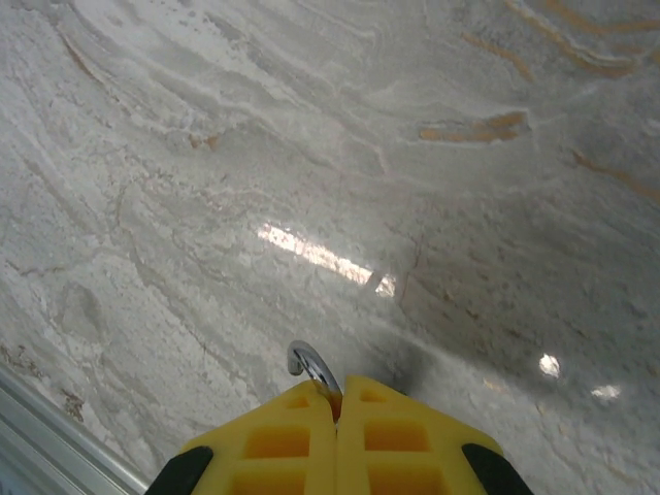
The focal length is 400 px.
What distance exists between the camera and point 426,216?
0.102 metres

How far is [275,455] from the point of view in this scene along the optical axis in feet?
0.242

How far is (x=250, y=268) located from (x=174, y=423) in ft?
0.294

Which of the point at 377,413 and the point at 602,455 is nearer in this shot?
the point at 377,413

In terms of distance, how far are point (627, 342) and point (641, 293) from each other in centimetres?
1.2

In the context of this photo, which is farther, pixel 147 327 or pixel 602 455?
pixel 147 327

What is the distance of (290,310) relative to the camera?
0.128m

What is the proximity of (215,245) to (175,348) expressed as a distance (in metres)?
0.052

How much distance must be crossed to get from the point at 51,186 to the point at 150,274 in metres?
0.061

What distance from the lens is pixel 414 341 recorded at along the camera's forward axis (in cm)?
11.2

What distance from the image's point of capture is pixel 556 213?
8.9 cm

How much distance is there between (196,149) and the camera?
128mm

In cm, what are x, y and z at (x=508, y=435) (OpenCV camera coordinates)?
(4.7, 5.1, 10.7)

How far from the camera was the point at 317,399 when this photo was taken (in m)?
0.082

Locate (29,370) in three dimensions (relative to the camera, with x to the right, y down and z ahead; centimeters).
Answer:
(-16.6, 6.8, 21.8)

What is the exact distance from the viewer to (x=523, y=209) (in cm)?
9.2

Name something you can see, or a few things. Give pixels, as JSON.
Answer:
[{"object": "thin silvery shackle", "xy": [309, 366]}]

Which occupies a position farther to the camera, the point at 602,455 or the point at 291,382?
the point at 291,382
